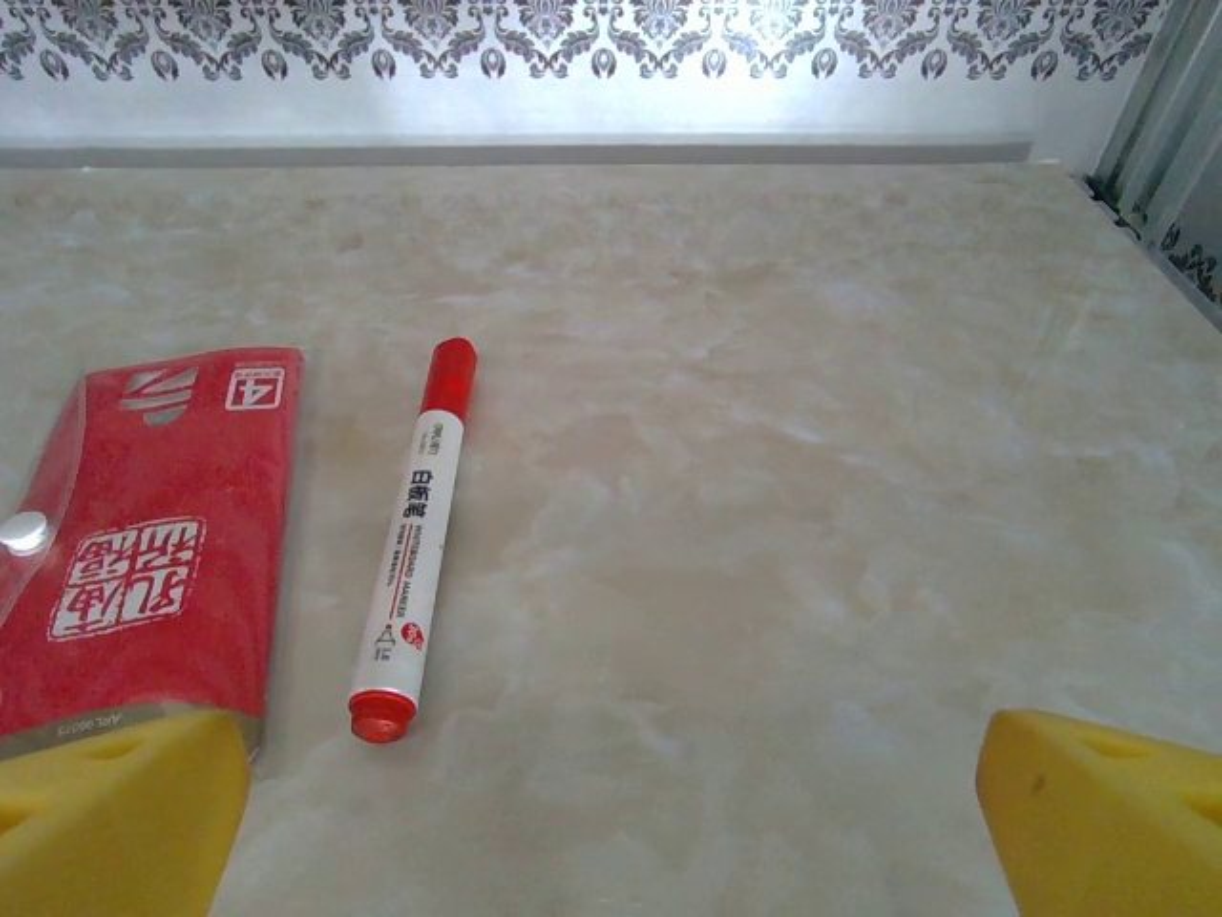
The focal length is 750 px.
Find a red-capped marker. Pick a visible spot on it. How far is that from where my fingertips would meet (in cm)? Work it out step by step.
Where the fingertips would meet: at (616, 750), depth ≈ 9.3 cm
Red-capped marker: at (411, 545), depth ≈ 20.8 cm
Ahead = object depth - fingertip depth = 20.8 - 9.3 = 11.5 cm
Right of the fingertips ≈ -5.6 cm
Down from the fingertips ≈ -1.4 cm
Distance = sqrt(ahead^2 + right^2 + down^2) = sqrt(11.5^2 + (-5.6)^2 + (-1.4)^2) = 12.9 cm
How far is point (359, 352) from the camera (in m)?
0.292
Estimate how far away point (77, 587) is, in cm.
20.3
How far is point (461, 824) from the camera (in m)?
0.169
